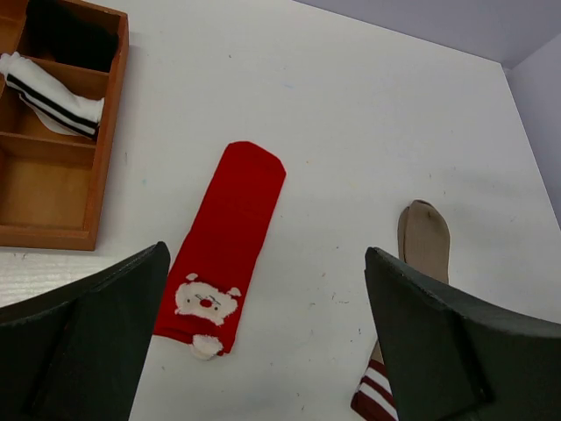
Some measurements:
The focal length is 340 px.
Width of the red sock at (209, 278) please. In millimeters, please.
About 79 millimeters across.
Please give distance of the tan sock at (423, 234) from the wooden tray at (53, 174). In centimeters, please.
My estimate is 45.6 centimeters.
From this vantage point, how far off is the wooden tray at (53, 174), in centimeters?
Depth: 33.8 centimeters.
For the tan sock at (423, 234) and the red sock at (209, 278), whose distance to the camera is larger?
The tan sock is deeper.
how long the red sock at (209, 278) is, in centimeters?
24.2 centimeters.
